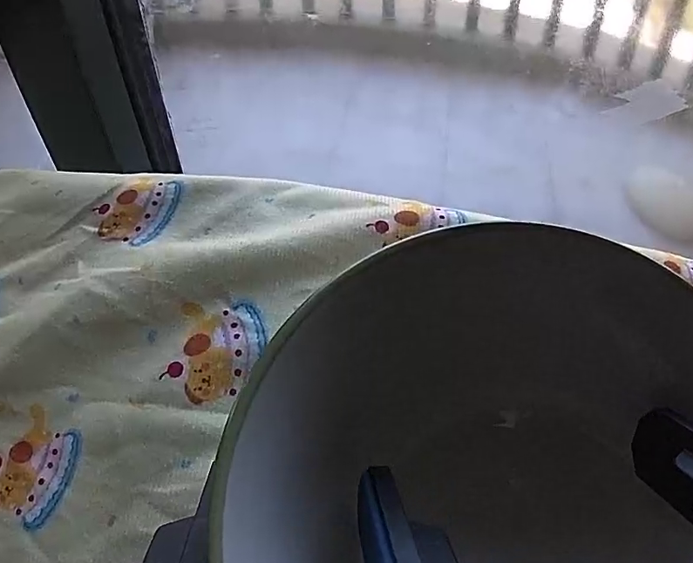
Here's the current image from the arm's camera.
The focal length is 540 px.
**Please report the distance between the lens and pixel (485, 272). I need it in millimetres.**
Somewhere near 119 mm.

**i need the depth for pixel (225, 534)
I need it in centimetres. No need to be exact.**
8 cm, roughly.

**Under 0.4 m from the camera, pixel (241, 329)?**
Yes.

